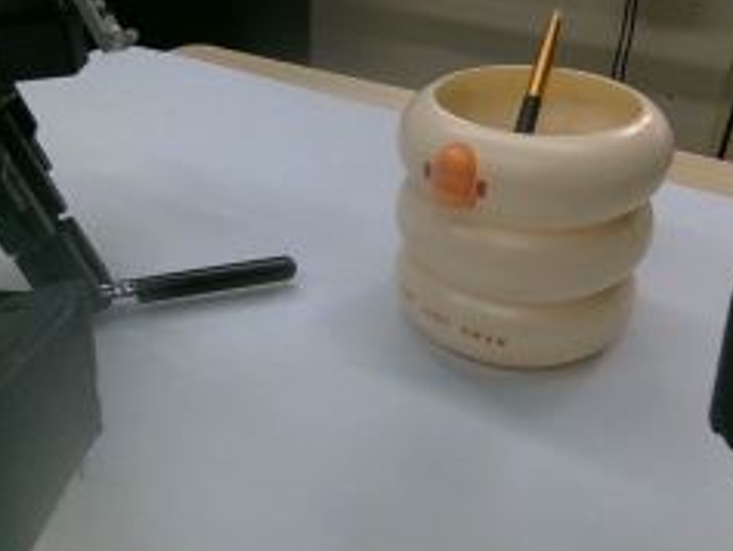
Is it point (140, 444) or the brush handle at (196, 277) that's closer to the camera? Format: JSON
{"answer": "point (140, 444)"}
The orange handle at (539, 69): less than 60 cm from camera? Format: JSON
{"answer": true}
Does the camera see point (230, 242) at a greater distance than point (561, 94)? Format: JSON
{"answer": true}
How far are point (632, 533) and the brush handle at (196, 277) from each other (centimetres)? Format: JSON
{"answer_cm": 20.2}
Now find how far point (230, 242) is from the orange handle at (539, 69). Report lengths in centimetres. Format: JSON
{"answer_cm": 17.8}
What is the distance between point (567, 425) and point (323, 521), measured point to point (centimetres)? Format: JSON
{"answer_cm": 9.7}
